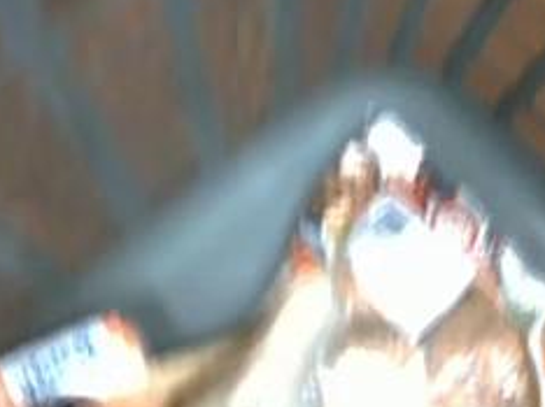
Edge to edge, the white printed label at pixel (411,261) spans 5 cm.
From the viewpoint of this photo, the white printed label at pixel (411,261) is 31 cm away.
